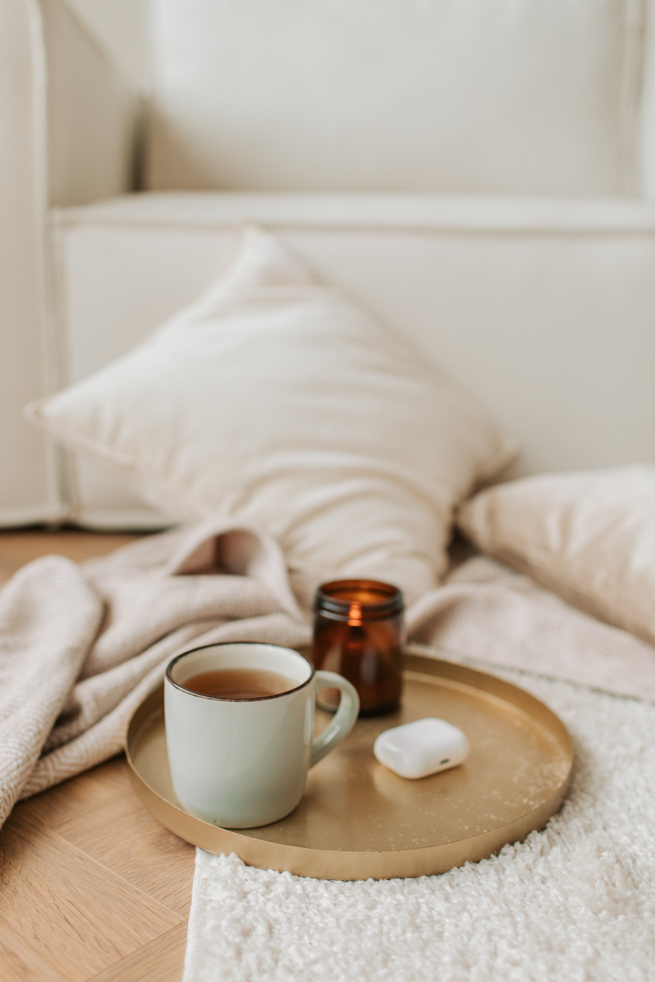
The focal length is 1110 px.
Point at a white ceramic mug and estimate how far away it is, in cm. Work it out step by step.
Position in the image: (248, 735)
Opposite edges: (180, 802), (313, 671)
Apparent size = sqrt((313 - 180)^2 + (802 - 671)^2) = 187 px
Actual size ≈ 11.2 cm
Distance from the camera = focal length * actual size / apparent size = 1110 * 11.2 / 187 = 66.5 cm
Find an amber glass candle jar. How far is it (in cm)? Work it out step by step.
Position in the image: (360, 640)
Opposite edges: (350, 579), (373, 713)
Apparent size = sqrt((373 - 350)^2 + (713 - 579)^2) = 136 px
Actual size ≈ 10.0 cm
Distance from the camera = focal length * actual size / apparent size = 1110 * 10.0 / 136 = 81.6 cm
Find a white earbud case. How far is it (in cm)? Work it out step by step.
Position in the image: (421, 747)
Opposite edges: (373, 752), (468, 743)
Apparent size = sqrt((468 - 373)^2 + (752 - 743)^2) = 95 px
Actual size ≈ 6.3 cm
Distance from the camera = focal length * actual size / apparent size = 1110 * 6.3 / 95 = 73.6 cm
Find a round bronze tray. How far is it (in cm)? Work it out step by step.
Position in the image: (381, 799)
Opposite edges: (157, 815), (570, 760)
Apparent size = sqrt((570 - 157)^2 + (815 - 760)^2) = 417 px
Actual size ≈ 26.5 cm
Distance from the camera = focal length * actual size / apparent size = 1110 * 26.5 / 417 = 70.5 cm
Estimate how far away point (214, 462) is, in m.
1.118
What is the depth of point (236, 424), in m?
1.127
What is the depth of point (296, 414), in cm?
114.7
